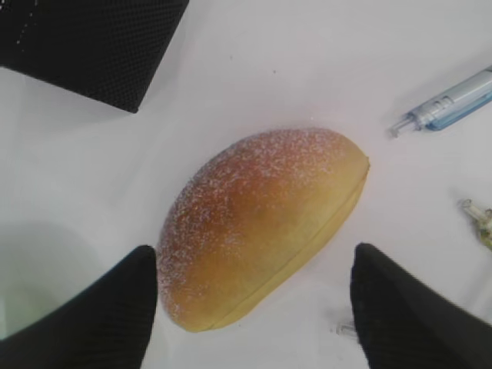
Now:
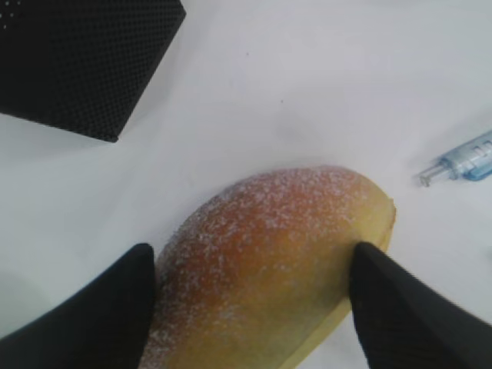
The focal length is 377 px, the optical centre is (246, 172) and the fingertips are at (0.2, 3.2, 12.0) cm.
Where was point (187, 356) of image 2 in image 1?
[201, 269]
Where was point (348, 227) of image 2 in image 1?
[327, 177]
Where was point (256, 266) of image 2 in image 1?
[253, 205]
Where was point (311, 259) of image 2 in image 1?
[296, 201]
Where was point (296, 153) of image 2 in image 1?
[287, 115]
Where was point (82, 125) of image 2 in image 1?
[110, 97]
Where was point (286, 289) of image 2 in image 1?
[275, 223]
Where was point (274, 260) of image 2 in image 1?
[266, 201]
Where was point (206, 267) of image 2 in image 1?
[215, 205]
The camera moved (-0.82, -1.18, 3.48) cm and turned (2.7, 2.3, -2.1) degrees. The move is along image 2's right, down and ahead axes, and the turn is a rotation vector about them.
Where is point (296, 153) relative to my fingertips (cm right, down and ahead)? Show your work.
In image 1: (287, 115)
Lens distortion: small
Without the rotation = (287, 115) rotated by (-2.7, -2.3, 2.1) degrees = (273, 134)
Shift in x = 273 - 296 = -23 px
Pixels from centre = 273 - 246 = 27 px
Depth = (focal length * move right - pixels from centre * move ahead) / shift = (377 * (-0.82) - 27 * 3.48) / (-23) = (-309.14 - 93.96) / (-23) = -403.1 / (-23) = 17.5 cm
Right of the camera = (x - centre x) * depth / focal length = (296 - 246) * 17.5 / 377 = 2.3 cm
Down from the camera = (y - centre y) * depth / focal length = (153 - 172) * 17.5 / 377 = -0.9 cm
Offset = (right, down, depth) - fingertips = (2.3, -0.9, 17.5) - (0.2, 3.2, 12.0) = (2.1, -4.1, 5.5) cm
Between the fingers? no
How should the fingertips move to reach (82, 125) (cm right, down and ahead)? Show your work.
In image 1: (110, 97)
Lens distortion: small
Without the rotation = (110, 97) rotated by (-2.7, -2.3, 2.1) degrees = (96, 109)
Shift in y = 109 - 125 = -16 px
Pixels from centre = 109 - 172 = -63 px
Depth = (focal length * move down - pixels from centre * move ahead) / shift = (377 * (-1.18) - (-63) * 3.48) / (-16) = (-444.86 - (-219.24)) / (-16) = -225.62 / (-16) = 14.1 cm
Right of the camera = (x - centre x) * depth / focal length = (82 - 246) * 14.1 / 377 = -6.1 cm
Down from the camera = (y - centre y) * depth / focal length = (125 - 172) * 14.1 / 377 = -1.8 cm
Offset = (right, down, depth) - fingertips = (-6.1, -1.8, 14.1) - (0.2, 3.2, 12.0) = (-6.3, -5.0, 2.1) cm
Between the fingers? no
